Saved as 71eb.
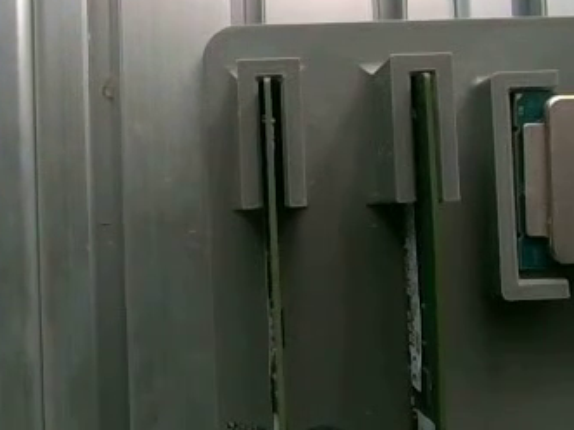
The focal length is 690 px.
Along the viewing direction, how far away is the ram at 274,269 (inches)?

6.4 in

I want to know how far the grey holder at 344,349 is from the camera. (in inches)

7.2 in

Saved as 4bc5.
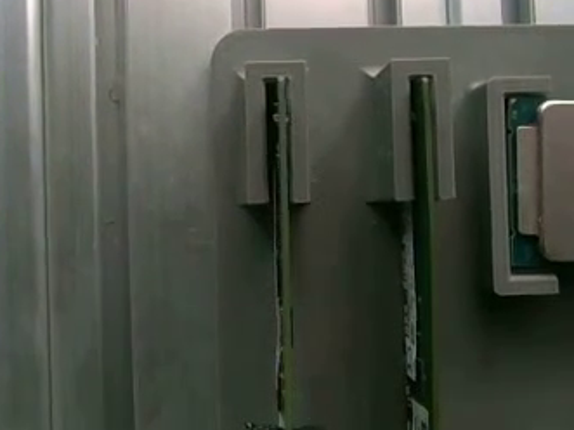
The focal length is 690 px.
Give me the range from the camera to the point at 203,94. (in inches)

7.6 in

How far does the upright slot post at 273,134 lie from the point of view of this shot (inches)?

6.6 in

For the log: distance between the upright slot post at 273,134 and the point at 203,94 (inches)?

1.5 in

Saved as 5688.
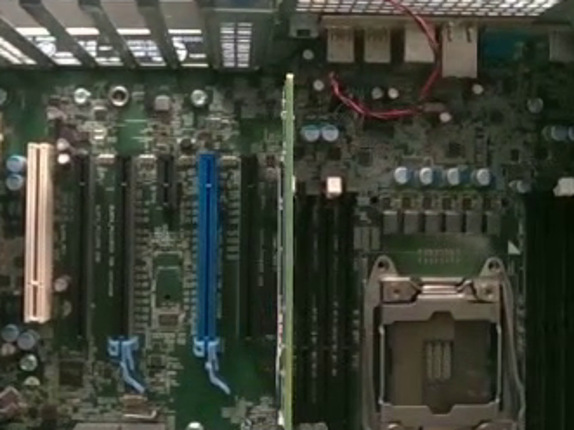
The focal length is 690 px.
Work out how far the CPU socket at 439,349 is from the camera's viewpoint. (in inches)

13.7 in

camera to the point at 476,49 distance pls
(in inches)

13.5 in

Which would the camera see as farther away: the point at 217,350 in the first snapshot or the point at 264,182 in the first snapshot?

The point at 217,350 in the first snapshot

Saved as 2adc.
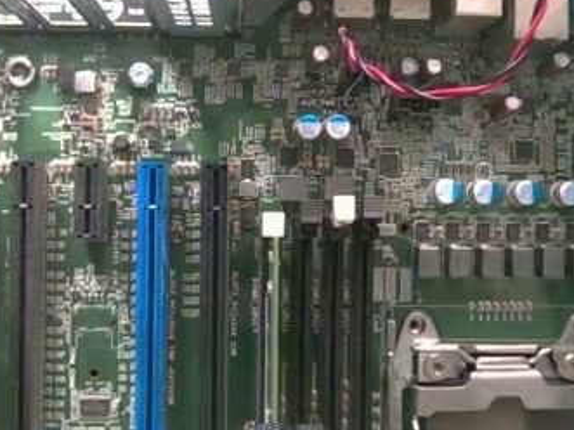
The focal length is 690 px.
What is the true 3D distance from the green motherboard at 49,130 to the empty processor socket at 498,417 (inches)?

7.0 in

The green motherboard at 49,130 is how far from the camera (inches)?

8.8 in

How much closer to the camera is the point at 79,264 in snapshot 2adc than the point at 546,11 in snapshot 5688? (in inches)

3.3 in

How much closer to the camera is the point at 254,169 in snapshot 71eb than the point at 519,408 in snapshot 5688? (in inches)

7.5 in

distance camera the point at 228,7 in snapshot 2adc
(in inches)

7.7 in

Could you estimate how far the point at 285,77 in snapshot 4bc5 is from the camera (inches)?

6.5 in

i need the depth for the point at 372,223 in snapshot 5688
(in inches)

13.7 in

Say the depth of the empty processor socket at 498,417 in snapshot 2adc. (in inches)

9.2 in

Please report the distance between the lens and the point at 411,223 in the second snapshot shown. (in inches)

6.9 in

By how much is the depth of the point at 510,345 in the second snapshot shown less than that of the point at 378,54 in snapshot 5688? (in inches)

5.4 in

